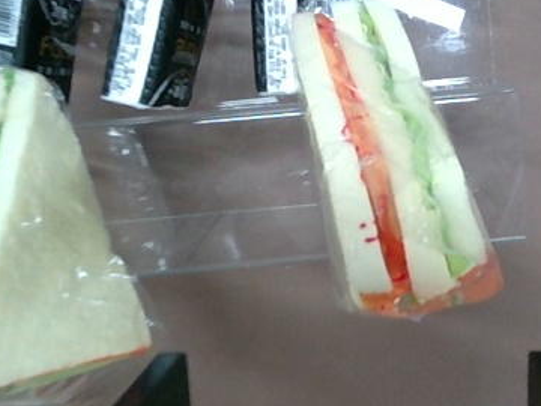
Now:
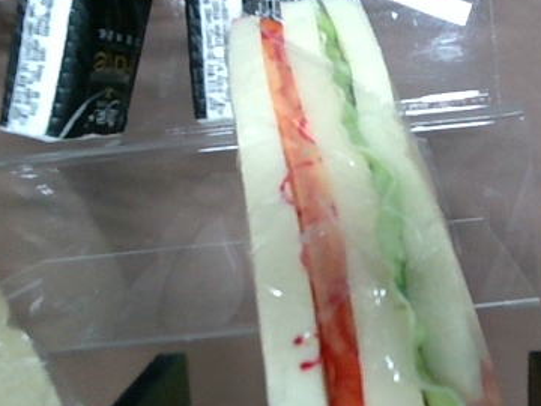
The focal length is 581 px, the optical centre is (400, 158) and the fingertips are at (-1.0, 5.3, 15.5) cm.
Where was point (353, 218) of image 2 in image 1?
[395, 152]
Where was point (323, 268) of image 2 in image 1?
[376, 183]
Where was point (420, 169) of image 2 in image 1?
[439, 121]
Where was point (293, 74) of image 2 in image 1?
[344, 54]
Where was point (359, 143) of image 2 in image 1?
[397, 102]
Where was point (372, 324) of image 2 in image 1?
[411, 217]
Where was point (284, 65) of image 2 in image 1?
[337, 48]
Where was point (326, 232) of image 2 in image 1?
[376, 160]
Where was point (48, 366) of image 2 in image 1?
[137, 285]
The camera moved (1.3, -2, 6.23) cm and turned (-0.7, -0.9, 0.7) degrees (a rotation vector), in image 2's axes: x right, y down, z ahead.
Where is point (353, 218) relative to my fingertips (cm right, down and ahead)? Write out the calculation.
In image 1: (395, 152)
Lens distortion: small
Without the rotation = (395, 152) rotated by (0.7, 0.9, -0.7) degrees = (404, 145)
Parallax in y = 145 - 218 = -73 px
Pixels from centre = 145 - 158 = -13 px
Depth = (focal length * move down - pixels from centre * move ahead) / parallax = (581 * (-2) - (-13) * 6.23) / (-73) = (-1162 - (-80.99)) / (-73) = -1081.01 / (-73) = 14.8 cm
Right of the camera = (x - centre x) * depth / focal length = (353 - 400) * 14.8 / 581 = -1.2 cm
Down from the camera = (y - centre y) * depth / focal length = (218 - 158) * 14.8 / 581 = 1.5 cm
Offset = (right, down, depth) - fingertips = (-1.2, 1.5, 14.8) - (-1.0, 5.3, 15.5) = (-0.2, -3.8, -0.7) cm
Between the fingers? no
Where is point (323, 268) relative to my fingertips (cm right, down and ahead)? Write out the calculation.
In image 1: (376, 183)
Lens distortion: small
Without the rotation = (376, 183) rotated by (0.7, 0.9, -0.7) degrees = (385, 176)
Parallax in y = 176 - 268 = -92 px
Pixels from centre = 176 - 158 = 18 px
Depth = (focal length * move down - pixels from centre * move ahead) / parallax = (581 * (-2) - 18 * 6.23) / (-92) = (-1162 - 112.14) / (-92) = -1274.14 / (-92) = 13.8 cm
Right of the camera = (x - centre x) * depth / focal length = (323 - 400) * 13.8 / 581 = -1.8 cm
Down from the camera = (y - centre y) * depth / focal length = (268 - 158) * 13.8 / 581 = 2.6 cm
Offset = (right, down, depth) - fingertips = (-1.8, 2.6, 13.8) - (-1.0, 5.3, 15.5) = (-0.8, -2.7, -1.7) cm
Between the fingers? no
